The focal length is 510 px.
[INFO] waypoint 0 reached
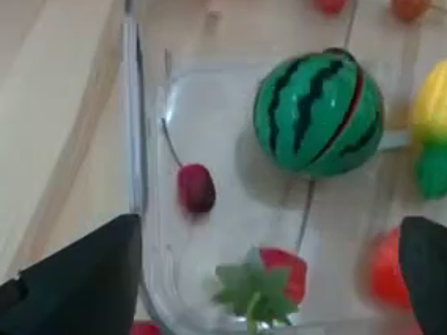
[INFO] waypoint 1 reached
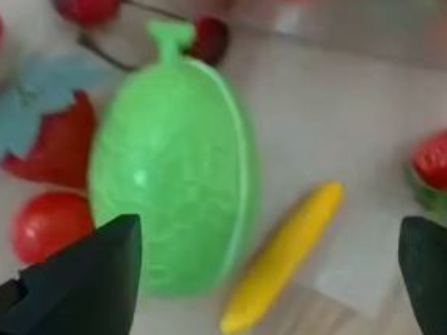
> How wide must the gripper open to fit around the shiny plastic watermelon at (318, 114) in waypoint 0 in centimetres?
6.1 centimeters
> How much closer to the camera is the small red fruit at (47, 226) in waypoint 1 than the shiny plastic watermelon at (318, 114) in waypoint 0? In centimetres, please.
7.9 centimeters
